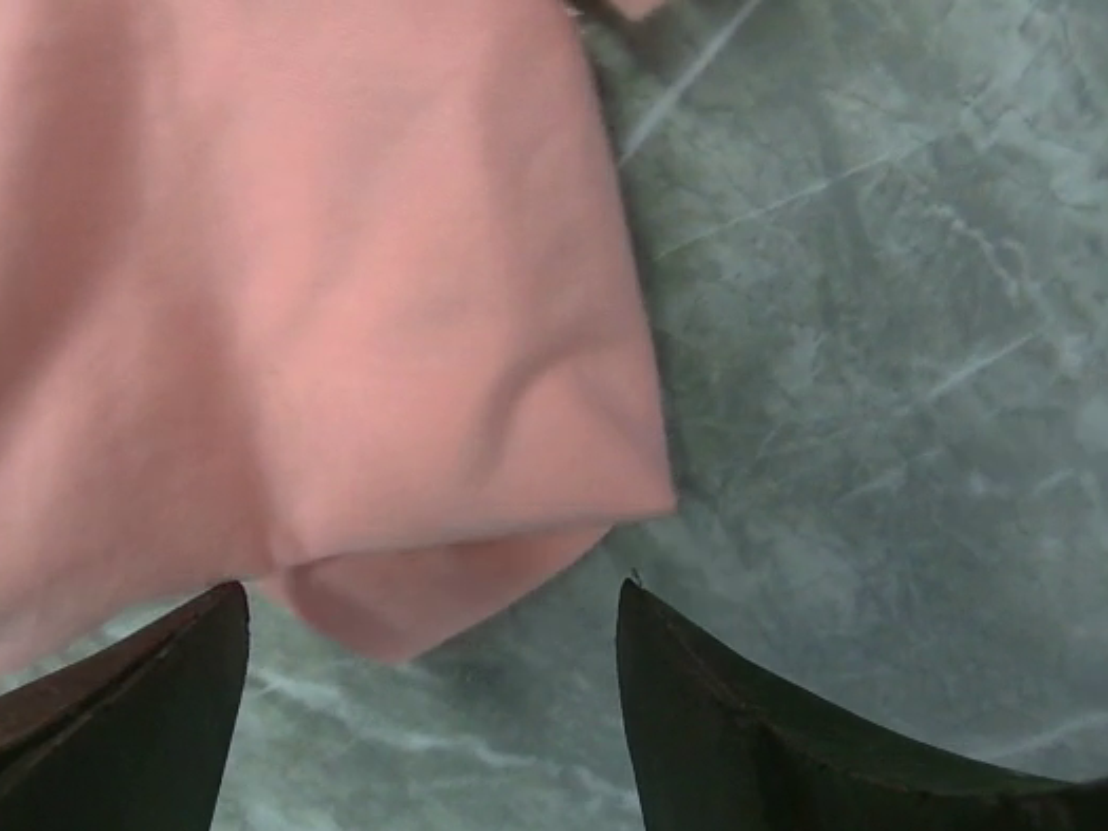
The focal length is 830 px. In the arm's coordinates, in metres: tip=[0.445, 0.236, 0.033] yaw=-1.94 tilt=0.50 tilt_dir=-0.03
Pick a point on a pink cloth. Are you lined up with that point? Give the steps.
Pink cloth: at (167, 296)
Spot straight below the gripper: (430, 600)
Gap right in the image ≈ -0.033 m
Gap up in the image ≈ 0.057 m
Image right, in the arm's axes = (cos(yaw), sin(yaw)) = (cos(-1.94), sin(-1.94)) = (-0.361, -0.933)
Image up, in the arm's axes = (-sin(yaw), cos(yaw)) = (0.933, -0.361)
Move = gap right × image right + gap up × image up = -0.033 × (-0.361, -0.933) + 0.057 × (0.933, -0.361) = (0.065, 0.010) m
Target = tip + move = (0.445, 0.236) + (0.065, 0.010) = (0.510, 0.246) m
Length of the move = √(0.065² + 0.010²) = 0.066 m
Lined up (within 0.02 m)? 0.066 ≥ 0.02, so no
